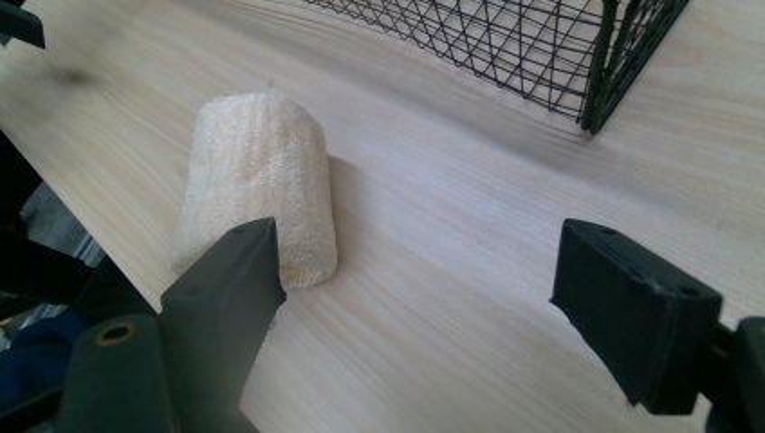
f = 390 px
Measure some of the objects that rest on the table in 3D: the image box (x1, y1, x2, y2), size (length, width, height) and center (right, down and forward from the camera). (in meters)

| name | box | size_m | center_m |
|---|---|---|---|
| white loofah sponge | [171, 92, 337, 290] | [0.078, 0.050, 0.065] | [-0.048, -0.009, 0.178] |

